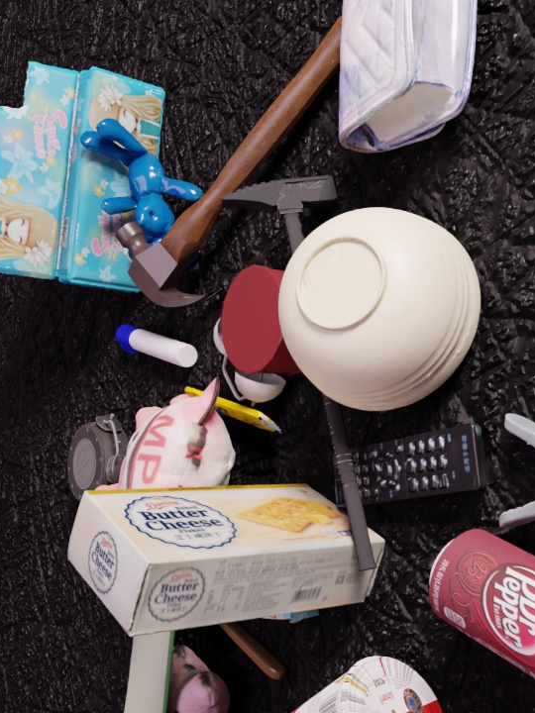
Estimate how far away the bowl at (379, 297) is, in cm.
64.1
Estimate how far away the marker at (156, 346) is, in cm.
95.3
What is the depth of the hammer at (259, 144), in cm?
82.5
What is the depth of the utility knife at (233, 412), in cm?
82.7
